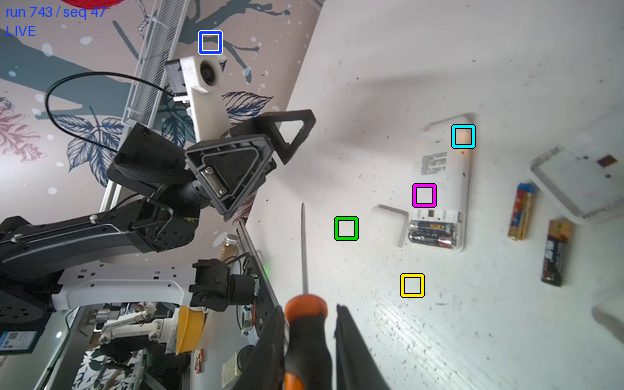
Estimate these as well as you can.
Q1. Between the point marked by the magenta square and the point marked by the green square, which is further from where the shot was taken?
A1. Of the point marked by the green square and the point marked by the magenta square, the one sitting further away is the point marked by the green square.

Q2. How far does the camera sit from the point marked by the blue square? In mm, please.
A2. The point marked by the blue square lies at roughly 615 mm from the camera.

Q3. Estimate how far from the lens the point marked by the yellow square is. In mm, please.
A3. The scene depth at the point marked by the yellow square is 236 mm.

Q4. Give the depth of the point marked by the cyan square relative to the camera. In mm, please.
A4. The point marked by the cyan square lies at roughly 218 mm from the camera.

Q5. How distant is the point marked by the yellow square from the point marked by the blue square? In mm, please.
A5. The real-world distance between the point marked by the blue square and the point marked by the yellow square is approximately 731 mm.

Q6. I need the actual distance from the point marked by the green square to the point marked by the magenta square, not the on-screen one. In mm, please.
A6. The direct distance between the point marked by the green square and the point marked by the magenta square works out to 135 mm.

